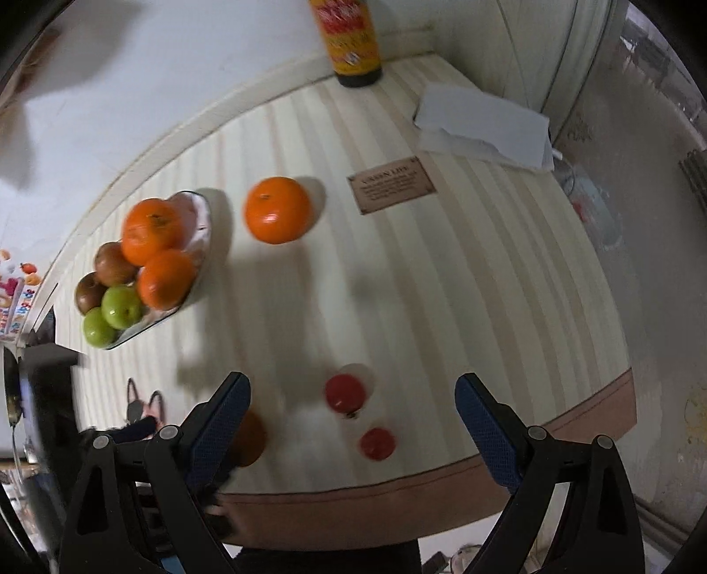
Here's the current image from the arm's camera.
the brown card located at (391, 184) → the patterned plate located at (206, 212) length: 19.0 cm
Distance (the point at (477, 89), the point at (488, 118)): 9.1 cm
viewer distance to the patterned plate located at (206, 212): 24.6 cm
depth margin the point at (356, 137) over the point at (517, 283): 5.9 cm
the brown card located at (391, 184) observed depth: 23.7 cm
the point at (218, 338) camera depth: 24.3 cm
